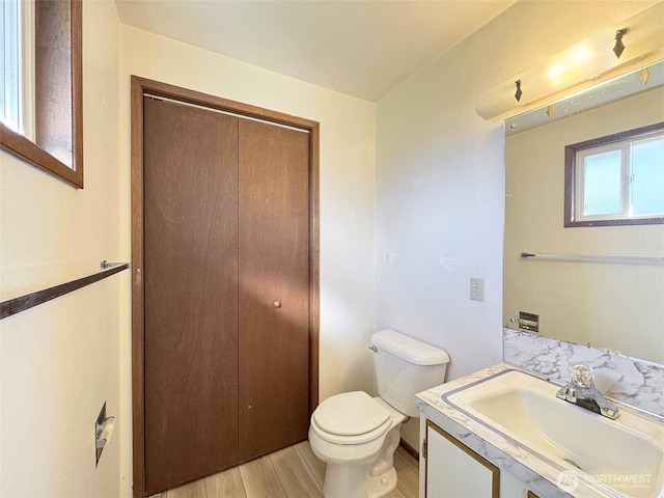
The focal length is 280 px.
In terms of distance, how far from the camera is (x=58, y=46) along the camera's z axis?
723mm

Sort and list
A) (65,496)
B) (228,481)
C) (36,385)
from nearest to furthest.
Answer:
(36,385) → (65,496) → (228,481)

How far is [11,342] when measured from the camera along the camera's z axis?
467mm

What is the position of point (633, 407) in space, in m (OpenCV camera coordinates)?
(0.96, 0.50, 0.90)

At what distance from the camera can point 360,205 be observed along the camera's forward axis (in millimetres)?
2023

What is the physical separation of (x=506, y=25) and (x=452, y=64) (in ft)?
0.91

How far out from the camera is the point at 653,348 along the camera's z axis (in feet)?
2.90

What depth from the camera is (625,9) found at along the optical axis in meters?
0.93

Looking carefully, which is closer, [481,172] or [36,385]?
[36,385]

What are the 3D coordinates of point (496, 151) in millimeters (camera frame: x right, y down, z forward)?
(742, -438, 1282)

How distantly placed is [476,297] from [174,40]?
6.52 feet

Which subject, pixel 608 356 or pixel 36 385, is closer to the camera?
pixel 36 385

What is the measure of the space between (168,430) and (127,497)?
29 centimetres

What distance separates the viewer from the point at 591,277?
3.36 feet

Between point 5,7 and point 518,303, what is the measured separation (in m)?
1.76

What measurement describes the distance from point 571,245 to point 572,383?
491mm

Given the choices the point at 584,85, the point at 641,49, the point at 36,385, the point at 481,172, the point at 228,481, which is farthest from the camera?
the point at 228,481

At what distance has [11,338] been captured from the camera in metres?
0.47

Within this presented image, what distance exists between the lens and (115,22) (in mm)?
1273

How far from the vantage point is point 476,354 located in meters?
1.37

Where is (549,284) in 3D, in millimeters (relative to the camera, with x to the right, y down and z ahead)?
(874, 144, 1143)

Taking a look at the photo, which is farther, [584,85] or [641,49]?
[584,85]

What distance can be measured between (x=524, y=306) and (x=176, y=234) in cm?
170
